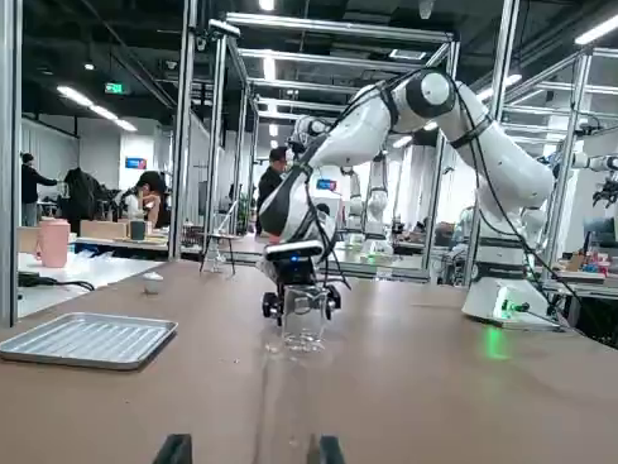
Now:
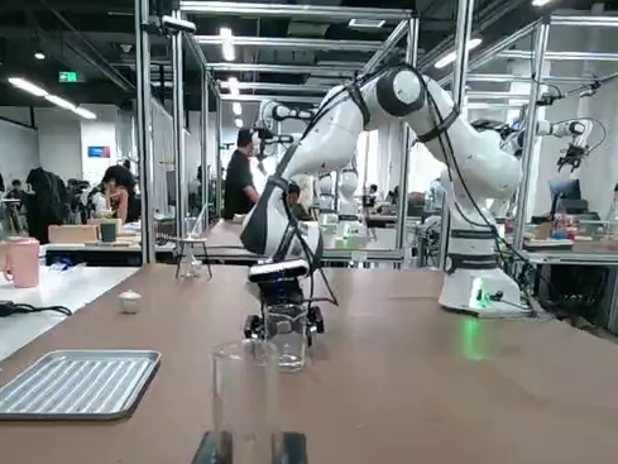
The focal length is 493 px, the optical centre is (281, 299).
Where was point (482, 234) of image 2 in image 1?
[510, 243]
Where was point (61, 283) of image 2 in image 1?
[87, 268]
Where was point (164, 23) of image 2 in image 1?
[210, 26]
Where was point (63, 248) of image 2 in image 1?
[92, 242]
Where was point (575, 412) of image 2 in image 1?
[601, 409]
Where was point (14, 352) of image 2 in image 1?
[35, 312]
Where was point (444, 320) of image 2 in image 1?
[467, 326]
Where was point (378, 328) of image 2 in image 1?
[398, 325]
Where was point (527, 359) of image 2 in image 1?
[552, 363]
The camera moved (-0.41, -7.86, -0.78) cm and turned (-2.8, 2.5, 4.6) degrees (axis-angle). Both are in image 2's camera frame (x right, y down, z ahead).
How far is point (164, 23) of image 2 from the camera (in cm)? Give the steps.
Match in image 1: (210, 26)
Lens distortion: small
With the camera's turn undone = (210, 26) rotated by (2.8, -2.5, -4.6) degrees = (162, -1)
Parallax in y = -1 − 23 = -24 px
Pixels from centre = -1 − 299 = -300 px
Depth = (focal length × move down − pixels from centre × move ahead) ÷ parallax = (493 × (-7.86) − (-300) × (-0.78)) ÷ (-24) = (-3874.98 − 234) ÷ (-24) = -4108.98 ÷ (-24) = 171.2 cm
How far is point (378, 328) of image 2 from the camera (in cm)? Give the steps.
Match in image 1: (398, 325)
Lens distortion: small
With the camera's turn undone = (398, 325) rotated by (2.8, -2.5, -4.6) degrees = (376, 292)
Parallax in y = 292 − 328 = -36 px
Pixels from centre = 292 − 299 = -7 px
Depth = (focal length × move down − pixels from centre × move ahead) ÷ parallax = (493 × (-7.86) − (-7) × (-0.78)) ÷ (-36) = (-3874.98 − 5.46) ÷ (-36) = -3880.44 ÷ (-36) = 107.8 cm
